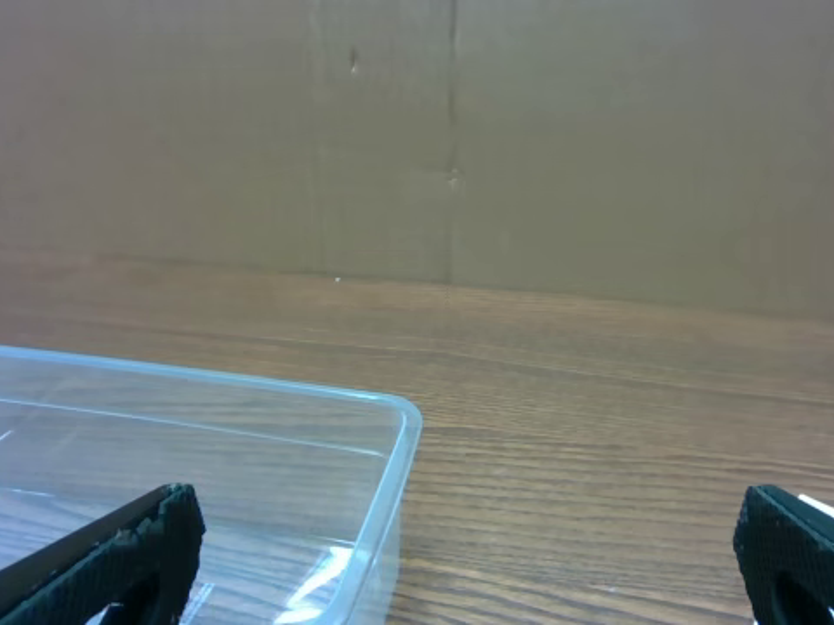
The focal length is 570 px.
How far are the tips of the gripper jaws from the container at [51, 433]? Roughly is fine.
32 cm
